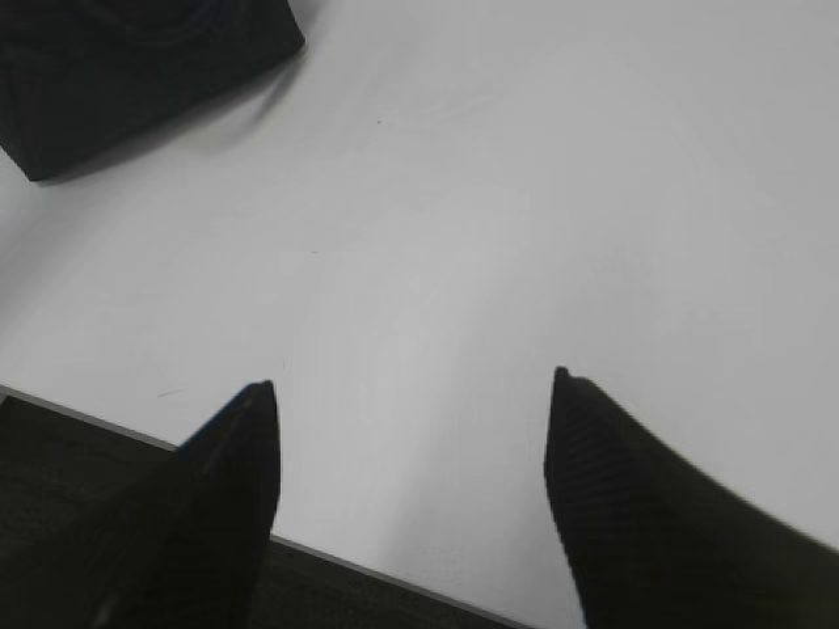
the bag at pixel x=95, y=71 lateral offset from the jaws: left: 7.4 in
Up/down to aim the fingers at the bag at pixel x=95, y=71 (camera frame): up
